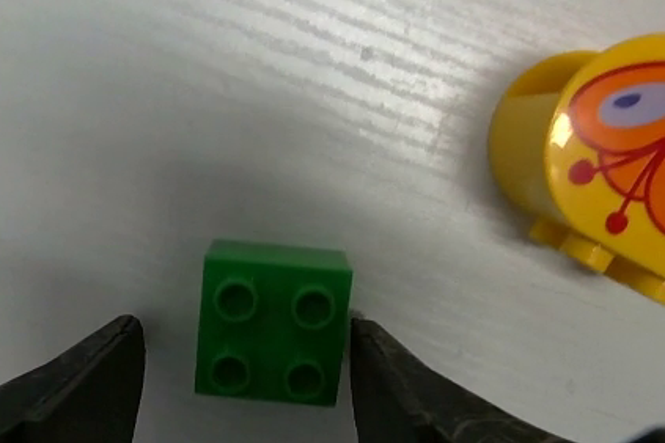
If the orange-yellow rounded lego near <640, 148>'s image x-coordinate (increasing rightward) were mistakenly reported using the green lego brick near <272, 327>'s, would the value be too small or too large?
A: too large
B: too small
B: too small
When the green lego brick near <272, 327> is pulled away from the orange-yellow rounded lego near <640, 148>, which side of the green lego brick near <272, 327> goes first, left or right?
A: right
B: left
B: left
